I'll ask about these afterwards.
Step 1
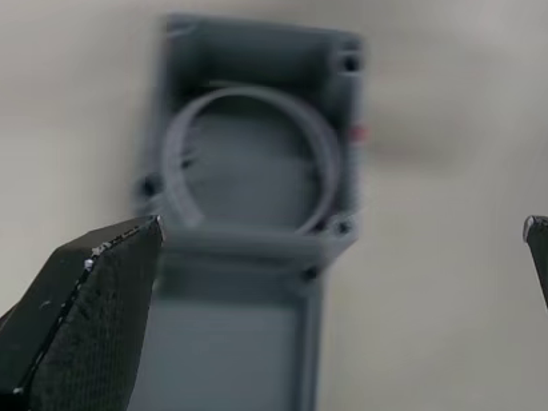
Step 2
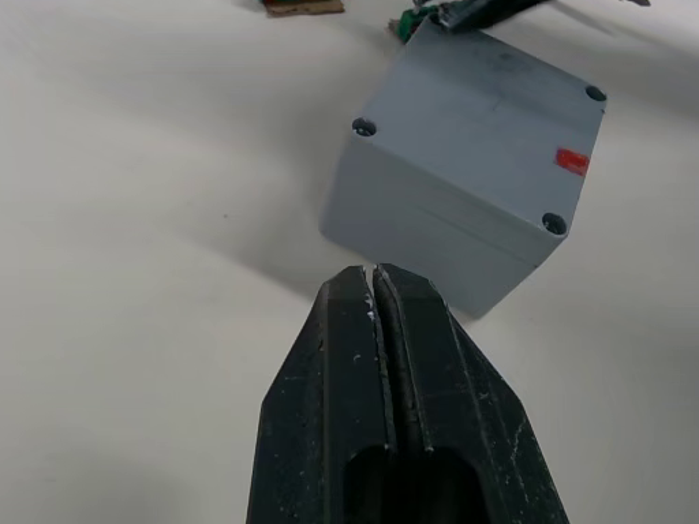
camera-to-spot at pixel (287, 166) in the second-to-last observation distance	8.3 in
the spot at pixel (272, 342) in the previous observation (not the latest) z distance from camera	7.7 in
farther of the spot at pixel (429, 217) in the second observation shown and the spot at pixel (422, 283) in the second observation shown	the spot at pixel (429, 217) in the second observation shown
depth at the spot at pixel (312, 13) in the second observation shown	10.8 in
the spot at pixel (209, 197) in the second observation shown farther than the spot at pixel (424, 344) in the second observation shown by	5.3 in
